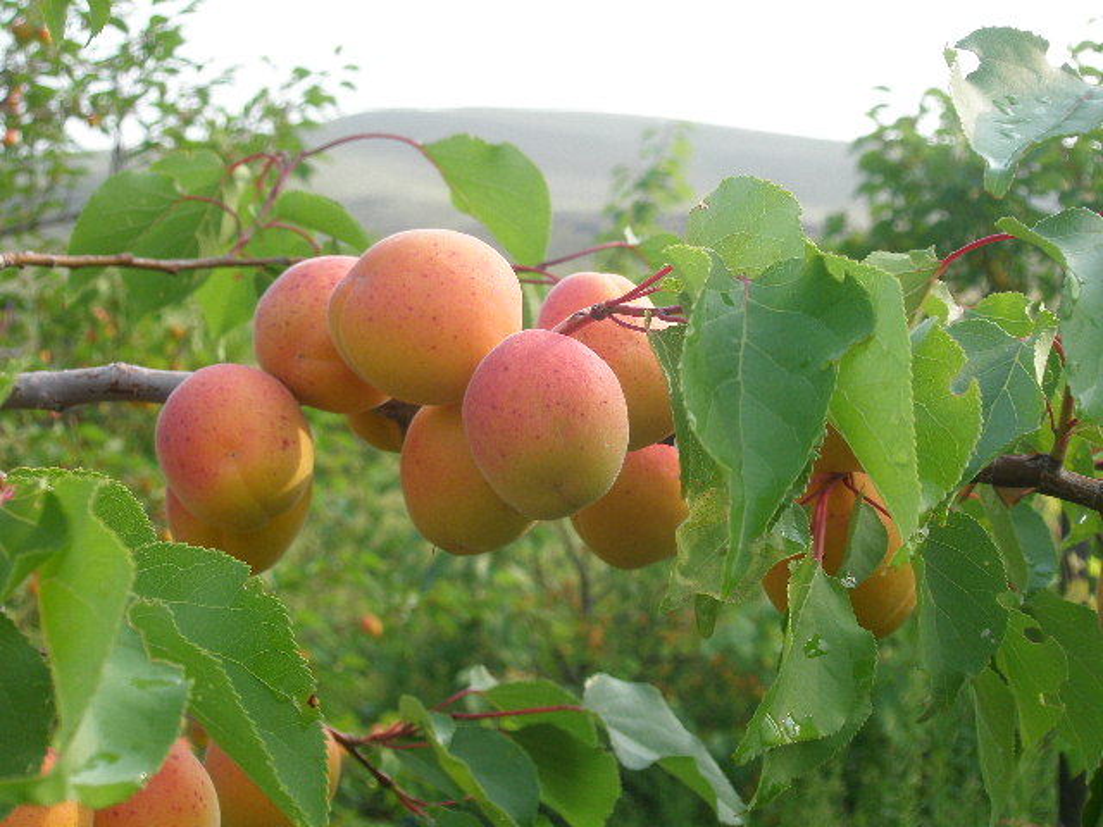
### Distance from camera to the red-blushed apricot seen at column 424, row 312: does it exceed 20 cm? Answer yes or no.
Yes.

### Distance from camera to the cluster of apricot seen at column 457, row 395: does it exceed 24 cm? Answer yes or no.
Yes.

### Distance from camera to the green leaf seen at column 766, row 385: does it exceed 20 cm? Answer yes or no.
Yes.

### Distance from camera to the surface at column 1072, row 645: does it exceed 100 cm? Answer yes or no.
No.

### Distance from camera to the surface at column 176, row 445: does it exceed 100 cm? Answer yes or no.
No.

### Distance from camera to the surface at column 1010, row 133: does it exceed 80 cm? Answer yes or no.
No.

